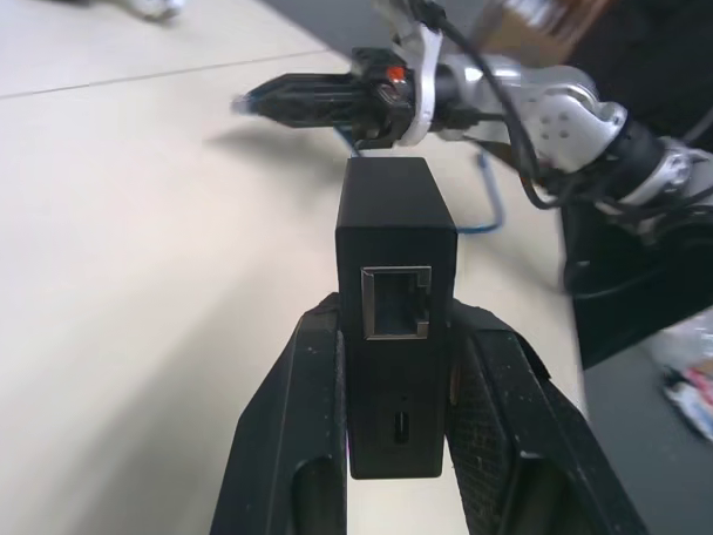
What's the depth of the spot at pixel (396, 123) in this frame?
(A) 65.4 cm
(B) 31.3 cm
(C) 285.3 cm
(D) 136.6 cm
B
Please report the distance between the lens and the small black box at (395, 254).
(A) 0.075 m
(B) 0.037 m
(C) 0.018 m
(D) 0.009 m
A
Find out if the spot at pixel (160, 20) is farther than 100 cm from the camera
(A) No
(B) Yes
A
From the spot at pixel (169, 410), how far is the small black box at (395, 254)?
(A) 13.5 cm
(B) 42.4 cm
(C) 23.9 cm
A
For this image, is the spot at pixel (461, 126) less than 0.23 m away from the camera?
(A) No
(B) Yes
A
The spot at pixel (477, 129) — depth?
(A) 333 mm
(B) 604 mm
A
